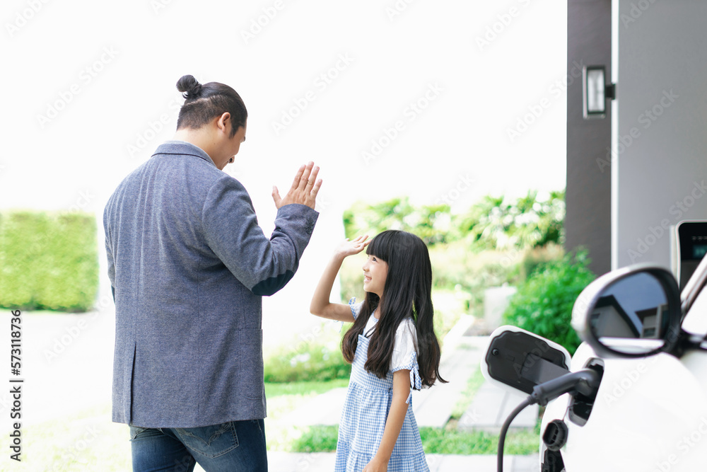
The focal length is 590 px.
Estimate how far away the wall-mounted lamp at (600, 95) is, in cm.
342.4
